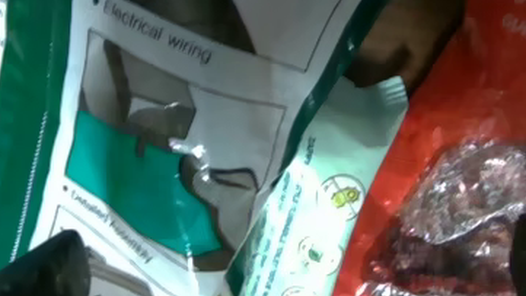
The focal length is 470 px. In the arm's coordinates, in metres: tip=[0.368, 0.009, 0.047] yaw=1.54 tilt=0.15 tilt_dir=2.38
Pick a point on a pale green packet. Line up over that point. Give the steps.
Pale green packet: pixel (287, 263)
Spot straight below the gripper: (277, 192)
Offset right in the image ≈ 0.003 m
Offset up in the image ≈ -0.024 m
Image right, in the arm's axes = (cos(yaw), sin(yaw)) = (cos(1.54), sin(1.54)) = (0.031, 1.000)
Image up, in the arm's axes = (-sin(yaw), cos(yaw)) = (-1.000, 0.031)
Move = offset right × image right + offset up × image up = 0.003 × (0.031, 1.000) + (-0.024) × (-1.000, 0.031) = (0.024, 0.002) m
Goal = tip + move = (0.368, 0.009) + (0.024, 0.002) = (0.392, 0.011) m
Distance to move = √(0.024² + 0.002²) = 0.024 m
Already lined up (within 0.02 m)? 0.024 ≥ 0.02, so no
